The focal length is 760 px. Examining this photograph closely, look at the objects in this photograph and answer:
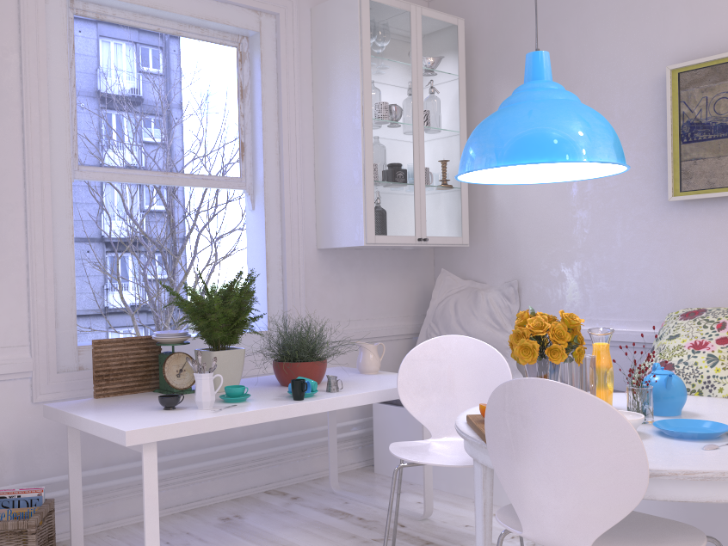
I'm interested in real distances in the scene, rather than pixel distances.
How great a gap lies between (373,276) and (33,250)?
76.8 inches

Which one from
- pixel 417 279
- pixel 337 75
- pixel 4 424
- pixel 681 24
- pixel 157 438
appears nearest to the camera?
pixel 157 438

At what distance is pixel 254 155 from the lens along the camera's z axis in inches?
160

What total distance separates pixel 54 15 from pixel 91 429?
185 cm

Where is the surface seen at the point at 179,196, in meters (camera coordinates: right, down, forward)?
(-1.78, -0.74, 7.33)

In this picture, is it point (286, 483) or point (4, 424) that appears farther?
point (286, 483)

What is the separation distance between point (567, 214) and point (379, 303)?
1173 mm

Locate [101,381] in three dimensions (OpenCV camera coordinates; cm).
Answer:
(-106, 44, 303)

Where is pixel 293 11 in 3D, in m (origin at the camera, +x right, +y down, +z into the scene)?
(-0.38, -1.39, 4.09)

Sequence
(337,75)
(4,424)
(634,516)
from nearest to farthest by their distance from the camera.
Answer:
(634,516) < (4,424) < (337,75)

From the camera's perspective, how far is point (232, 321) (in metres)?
3.17

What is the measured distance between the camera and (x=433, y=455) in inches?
108

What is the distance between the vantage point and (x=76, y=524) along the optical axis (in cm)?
292

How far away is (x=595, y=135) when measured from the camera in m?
2.37

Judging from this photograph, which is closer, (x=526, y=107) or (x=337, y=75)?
(x=526, y=107)

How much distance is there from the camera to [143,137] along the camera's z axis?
366cm

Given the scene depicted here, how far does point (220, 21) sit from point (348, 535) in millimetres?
2542

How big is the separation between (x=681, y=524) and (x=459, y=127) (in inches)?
113

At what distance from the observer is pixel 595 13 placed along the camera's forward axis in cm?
397

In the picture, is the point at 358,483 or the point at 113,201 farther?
the point at 113,201

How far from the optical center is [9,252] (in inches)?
122

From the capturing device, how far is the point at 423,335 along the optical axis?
14.9 feet

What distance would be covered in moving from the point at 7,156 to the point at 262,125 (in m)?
1.33
